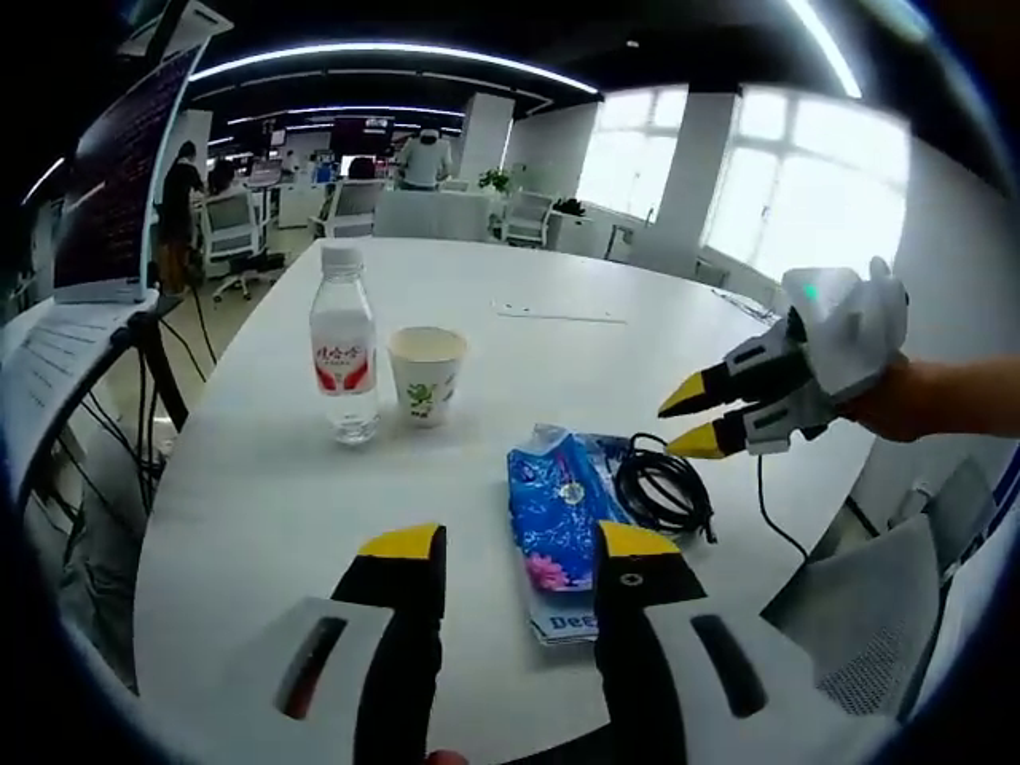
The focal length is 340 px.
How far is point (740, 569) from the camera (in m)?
0.230
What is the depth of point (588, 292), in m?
0.828
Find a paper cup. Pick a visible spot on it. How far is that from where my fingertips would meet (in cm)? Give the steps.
Where the fingertips would meet: pixel (513, 510), depth ≈ 12.4 cm
Paper cup: pixel (419, 391), depth ≈ 29.1 cm
Ahead = object depth − fingertip depth = 29.1 − 12.4 = 16.7 cm
Right of the fingertips ≈ -8.7 cm
Down from the fingertips ≈ -4.1 cm
Straight-line distance = √(ahead² + right² + down²) = √(16.7² + (-8.7)² + (-4.1)²) = 19.3 cm
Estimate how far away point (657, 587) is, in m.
0.071
